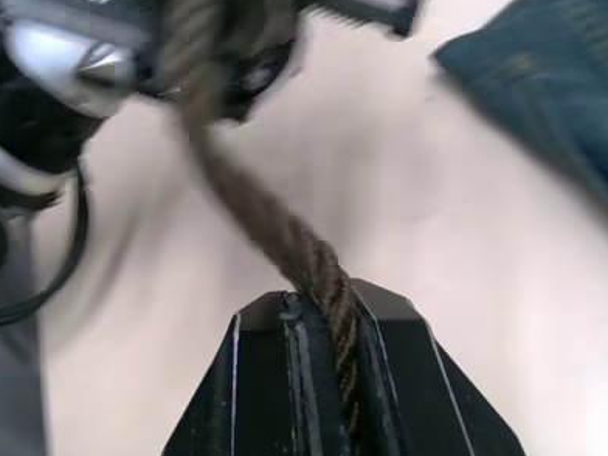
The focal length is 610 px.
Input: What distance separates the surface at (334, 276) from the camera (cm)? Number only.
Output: 8.1
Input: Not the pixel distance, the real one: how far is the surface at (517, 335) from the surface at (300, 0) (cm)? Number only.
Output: 15.6
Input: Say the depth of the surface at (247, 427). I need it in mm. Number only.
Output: 60
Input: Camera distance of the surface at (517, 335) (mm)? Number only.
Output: 243
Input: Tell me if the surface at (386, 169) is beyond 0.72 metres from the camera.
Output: no
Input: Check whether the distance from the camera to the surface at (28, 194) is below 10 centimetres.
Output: no
